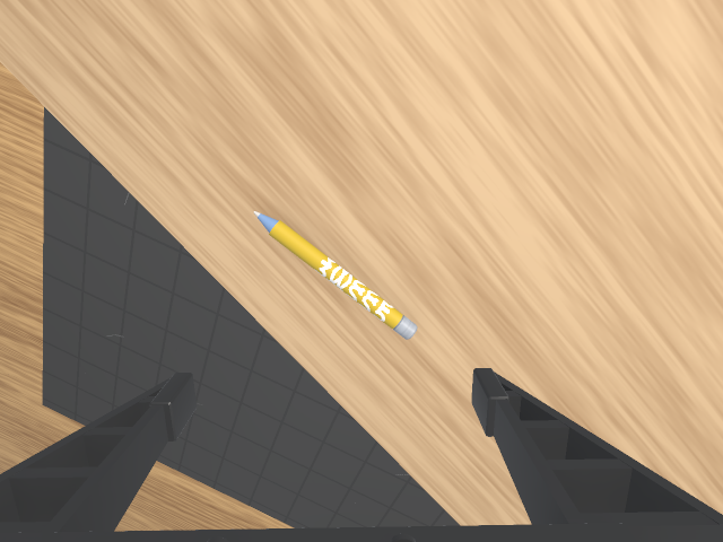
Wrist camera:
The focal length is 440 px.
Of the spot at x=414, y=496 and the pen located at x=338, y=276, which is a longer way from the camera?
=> the spot at x=414, y=496
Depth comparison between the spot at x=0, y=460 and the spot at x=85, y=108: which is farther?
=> the spot at x=0, y=460
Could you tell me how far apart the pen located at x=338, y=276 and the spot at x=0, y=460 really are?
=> 86 inches
